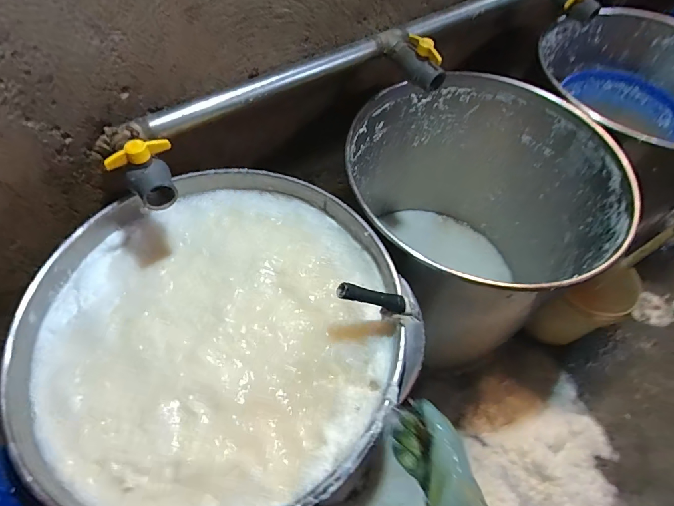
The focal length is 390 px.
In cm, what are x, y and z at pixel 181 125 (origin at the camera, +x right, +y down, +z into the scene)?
(-37.2, -30.5, 93.2)

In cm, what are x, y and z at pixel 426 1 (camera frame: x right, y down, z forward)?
(28.6, -80.5, 124.8)

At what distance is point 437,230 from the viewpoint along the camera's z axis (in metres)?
1.891

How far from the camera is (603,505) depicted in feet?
4.363

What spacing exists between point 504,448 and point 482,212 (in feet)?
3.118

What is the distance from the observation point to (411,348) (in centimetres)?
82.4

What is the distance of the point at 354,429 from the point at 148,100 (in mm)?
864

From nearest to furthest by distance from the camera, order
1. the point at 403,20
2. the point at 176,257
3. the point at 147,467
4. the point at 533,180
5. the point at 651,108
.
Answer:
1. the point at 147,467
2. the point at 176,257
3. the point at 403,20
4. the point at 533,180
5. the point at 651,108

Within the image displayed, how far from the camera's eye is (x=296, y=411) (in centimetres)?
78.0

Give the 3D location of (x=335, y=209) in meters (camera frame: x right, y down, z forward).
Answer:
(-0.005, -0.113, 1.011)

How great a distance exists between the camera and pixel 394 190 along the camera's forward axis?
1.748 metres

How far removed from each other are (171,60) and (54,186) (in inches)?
15.80

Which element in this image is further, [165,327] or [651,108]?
[651,108]

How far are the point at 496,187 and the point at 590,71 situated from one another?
694 mm

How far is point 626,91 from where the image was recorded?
1687 millimetres

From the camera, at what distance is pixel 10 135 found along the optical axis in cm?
79.4

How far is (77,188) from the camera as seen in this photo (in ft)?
3.194

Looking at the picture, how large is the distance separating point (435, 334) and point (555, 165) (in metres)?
0.722

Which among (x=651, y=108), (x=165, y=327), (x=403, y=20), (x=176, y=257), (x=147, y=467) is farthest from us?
(x=651, y=108)

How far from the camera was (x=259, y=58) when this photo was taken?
39.08 inches

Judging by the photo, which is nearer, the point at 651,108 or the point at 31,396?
the point at 31,396

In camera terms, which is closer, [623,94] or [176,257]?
[176,257]

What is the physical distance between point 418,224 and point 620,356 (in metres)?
1.006
